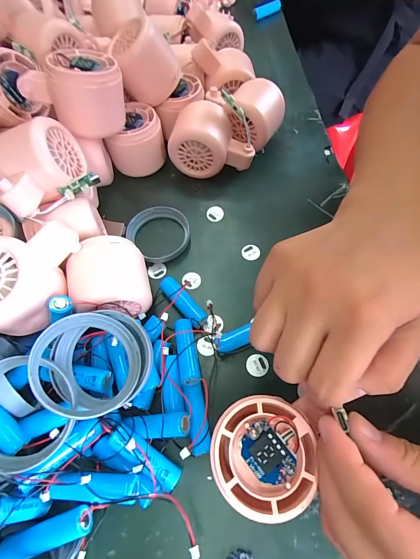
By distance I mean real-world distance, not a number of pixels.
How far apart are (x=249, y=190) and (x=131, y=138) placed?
124 millimetres

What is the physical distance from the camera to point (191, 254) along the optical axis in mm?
277

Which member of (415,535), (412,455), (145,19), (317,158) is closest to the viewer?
(415,535)

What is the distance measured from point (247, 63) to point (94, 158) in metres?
0.203

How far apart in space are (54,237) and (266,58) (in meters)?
0.397

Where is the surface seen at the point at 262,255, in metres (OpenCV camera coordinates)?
(0.048, -0.022, 0.268)

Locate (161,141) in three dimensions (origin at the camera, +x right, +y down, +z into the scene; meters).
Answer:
(-0.050, -0.144, 0.307)

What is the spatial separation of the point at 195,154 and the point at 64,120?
116 mm

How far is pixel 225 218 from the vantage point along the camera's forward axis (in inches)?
11.42

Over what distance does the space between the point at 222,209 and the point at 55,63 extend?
0.178 metres

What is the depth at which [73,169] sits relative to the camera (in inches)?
9.42

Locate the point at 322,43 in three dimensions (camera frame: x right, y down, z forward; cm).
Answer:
(24.1, -50.6, 63.4)

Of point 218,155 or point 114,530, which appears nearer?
point 114,530

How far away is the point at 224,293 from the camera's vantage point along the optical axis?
256mm

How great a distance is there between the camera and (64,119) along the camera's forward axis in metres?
0.248

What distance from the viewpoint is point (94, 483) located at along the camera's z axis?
6.55 inches

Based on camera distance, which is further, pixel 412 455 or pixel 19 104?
pixel 19 104

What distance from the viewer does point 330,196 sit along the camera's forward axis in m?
0.291

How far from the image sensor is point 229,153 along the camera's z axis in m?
0.299

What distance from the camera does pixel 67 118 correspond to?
0.247m

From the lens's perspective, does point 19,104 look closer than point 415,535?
No

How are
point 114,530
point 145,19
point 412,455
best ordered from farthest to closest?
point 145,19, point 114,530, point 412,455

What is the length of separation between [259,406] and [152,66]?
1.004 ft
